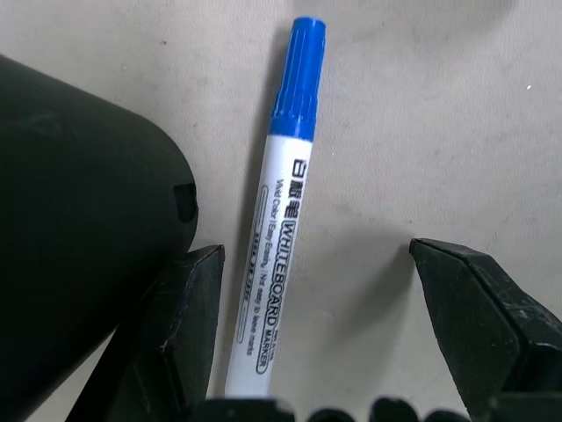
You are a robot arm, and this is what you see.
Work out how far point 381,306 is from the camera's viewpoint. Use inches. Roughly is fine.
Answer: 4
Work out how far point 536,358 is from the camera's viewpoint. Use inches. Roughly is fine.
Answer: 2
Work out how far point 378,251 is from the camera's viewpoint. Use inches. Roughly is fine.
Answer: 4
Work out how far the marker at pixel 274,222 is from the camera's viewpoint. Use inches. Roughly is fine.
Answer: 4
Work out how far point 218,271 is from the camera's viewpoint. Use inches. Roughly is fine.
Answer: 4
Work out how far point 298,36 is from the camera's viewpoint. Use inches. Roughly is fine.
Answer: 4
